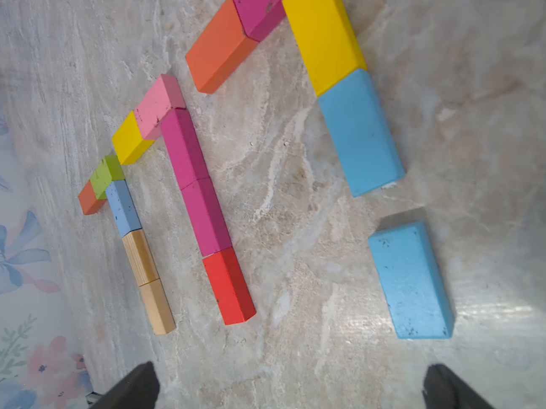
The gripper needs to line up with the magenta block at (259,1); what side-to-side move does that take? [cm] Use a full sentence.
Lining my fingers up with the magenta block at (259,1) takes a sideways move of 2.5 cm to the left.
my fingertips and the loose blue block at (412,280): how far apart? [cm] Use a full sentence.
The loose blue block at (412,280) sits 8.7 cm from the gripper's fingertips.
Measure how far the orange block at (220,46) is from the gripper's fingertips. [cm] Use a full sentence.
The straight-line distance between the gripper tips and the orange block at (220,46) is 20.1 cm.
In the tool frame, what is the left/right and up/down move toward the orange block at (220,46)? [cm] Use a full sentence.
In gripper coordinates, pointing the fingers straight at the orange block at (220,46) calls for a shift of 5.5 cm to the left and 10.1 cm up.
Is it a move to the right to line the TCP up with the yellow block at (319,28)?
yes
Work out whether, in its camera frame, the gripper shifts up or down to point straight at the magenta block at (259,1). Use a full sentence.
In the wrist camera image, pointing straight at the magenta block at (259,1) requires the gripper to move up.
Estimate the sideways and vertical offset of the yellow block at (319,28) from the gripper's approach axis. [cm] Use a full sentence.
The sideways and vertical offset from the gripper's axis to the yellow block at (319,28) is 1.1 cm to the right and 10.6 cm up.
